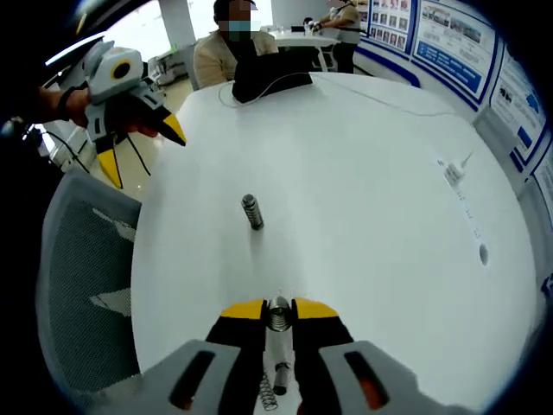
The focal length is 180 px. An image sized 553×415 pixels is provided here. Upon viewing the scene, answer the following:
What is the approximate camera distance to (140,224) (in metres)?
0.23

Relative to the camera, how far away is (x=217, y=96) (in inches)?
16.66

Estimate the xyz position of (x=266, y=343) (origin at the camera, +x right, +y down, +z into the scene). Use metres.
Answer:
(-0.014, 0.136, 0.156)

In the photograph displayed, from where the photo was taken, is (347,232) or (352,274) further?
(347,232)

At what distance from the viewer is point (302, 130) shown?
0.31 meters

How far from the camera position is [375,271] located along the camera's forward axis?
18.6cm

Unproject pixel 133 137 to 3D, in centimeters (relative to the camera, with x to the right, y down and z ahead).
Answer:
(-220.4, -116.0, 188.3)

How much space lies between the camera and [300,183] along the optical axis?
250 millimetres

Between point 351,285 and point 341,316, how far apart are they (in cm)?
3.7

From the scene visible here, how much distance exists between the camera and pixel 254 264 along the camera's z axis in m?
0.20

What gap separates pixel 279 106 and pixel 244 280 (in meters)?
0.36

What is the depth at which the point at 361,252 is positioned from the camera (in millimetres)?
199

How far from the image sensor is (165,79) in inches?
102.18

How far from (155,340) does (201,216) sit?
18.7 cm

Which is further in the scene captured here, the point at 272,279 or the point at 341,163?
the point at 341,163

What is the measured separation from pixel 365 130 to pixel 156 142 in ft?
7.40

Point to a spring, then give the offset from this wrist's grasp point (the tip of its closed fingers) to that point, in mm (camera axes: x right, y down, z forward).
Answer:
(276,316), offset (-6, -2, -31)

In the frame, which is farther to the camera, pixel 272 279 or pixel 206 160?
pixel 206 160
